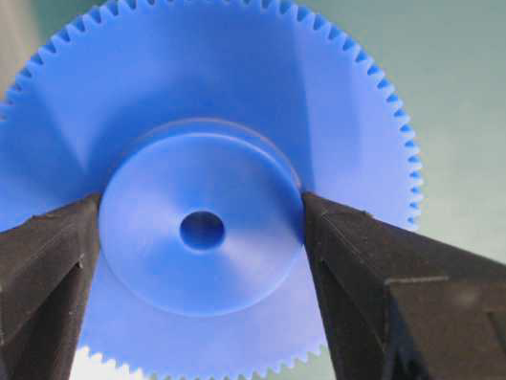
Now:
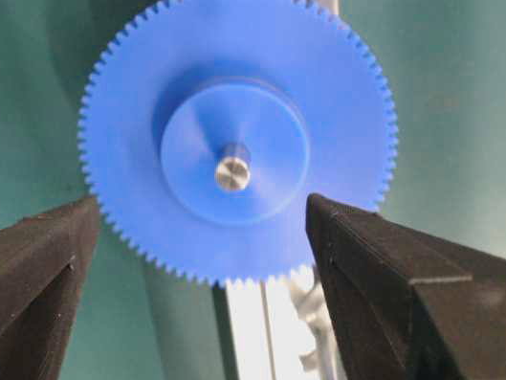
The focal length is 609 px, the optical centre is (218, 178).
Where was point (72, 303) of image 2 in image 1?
on the gripper
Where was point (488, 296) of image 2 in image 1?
on the gripper
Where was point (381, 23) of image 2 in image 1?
out of view
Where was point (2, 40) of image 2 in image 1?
out of view
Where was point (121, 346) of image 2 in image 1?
out of view
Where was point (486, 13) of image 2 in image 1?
out of view
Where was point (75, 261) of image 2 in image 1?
on the gripper
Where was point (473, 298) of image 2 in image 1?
on the gripper
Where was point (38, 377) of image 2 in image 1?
on the gripper
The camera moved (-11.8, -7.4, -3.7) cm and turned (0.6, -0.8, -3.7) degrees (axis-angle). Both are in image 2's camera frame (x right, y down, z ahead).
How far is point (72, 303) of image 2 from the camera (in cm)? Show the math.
Match in image 1: it moves with the camera, so can't triangulate
Depth by eye ≈ 14.5 cm
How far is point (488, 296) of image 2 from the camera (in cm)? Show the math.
Match in image 1: it moves with the camera, so can't triangulate
Depth by eye ≈ 9.2 cm
